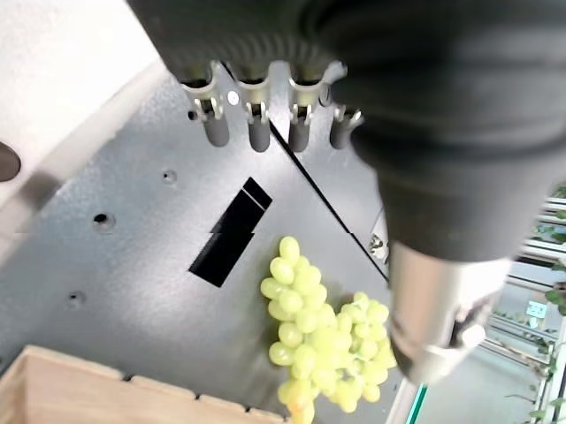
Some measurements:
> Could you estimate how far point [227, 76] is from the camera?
21.1 centimeters
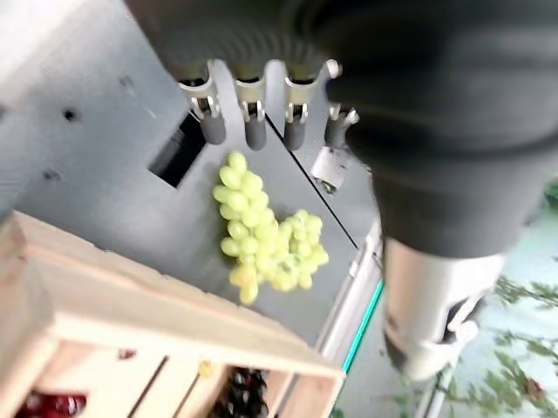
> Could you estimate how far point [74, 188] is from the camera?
20.8 centimeters
